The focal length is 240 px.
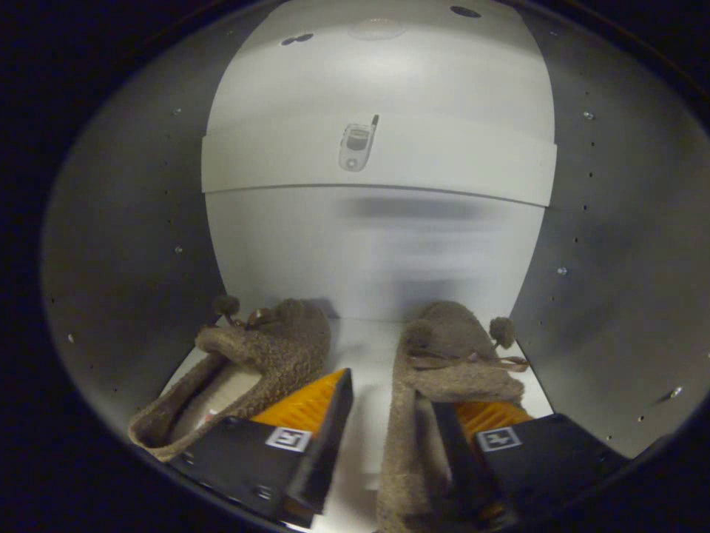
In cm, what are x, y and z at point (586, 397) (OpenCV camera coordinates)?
(15.3, 10.6, 8.2)

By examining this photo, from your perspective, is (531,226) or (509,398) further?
(531,226)

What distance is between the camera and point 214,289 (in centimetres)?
24.9

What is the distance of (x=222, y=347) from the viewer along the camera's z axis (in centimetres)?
11.8

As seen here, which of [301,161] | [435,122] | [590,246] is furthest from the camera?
[301,161]

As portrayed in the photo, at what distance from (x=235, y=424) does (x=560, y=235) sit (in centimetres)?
25.1

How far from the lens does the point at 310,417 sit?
0.279 feet

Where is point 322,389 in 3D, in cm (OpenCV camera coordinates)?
(-2.1, 7.4, 11.4)

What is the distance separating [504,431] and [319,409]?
8.0 cm

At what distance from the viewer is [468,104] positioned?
0.139 meters

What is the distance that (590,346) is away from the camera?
0.097 meters

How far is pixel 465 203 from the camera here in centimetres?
18.0

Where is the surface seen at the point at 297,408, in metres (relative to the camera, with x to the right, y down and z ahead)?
(-0.030, 0.073, 0.092)

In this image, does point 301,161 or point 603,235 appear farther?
point 301,161

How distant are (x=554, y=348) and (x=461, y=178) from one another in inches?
7.19

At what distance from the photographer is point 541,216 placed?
17.0 centimetres

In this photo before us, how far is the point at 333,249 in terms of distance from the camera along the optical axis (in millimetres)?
221

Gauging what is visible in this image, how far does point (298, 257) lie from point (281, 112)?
0.523ft

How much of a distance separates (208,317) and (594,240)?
369 millimetres

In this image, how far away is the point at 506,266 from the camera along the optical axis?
200 mm

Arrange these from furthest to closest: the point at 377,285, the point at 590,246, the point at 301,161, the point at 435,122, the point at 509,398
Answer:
1. the point at 377,285
2. the point at 301,161
3. the point at 435,122
4. the point at 590,246
5. the point at 509,398

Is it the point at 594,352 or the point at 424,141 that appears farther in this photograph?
the point at 424,141

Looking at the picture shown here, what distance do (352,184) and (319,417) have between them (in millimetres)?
183
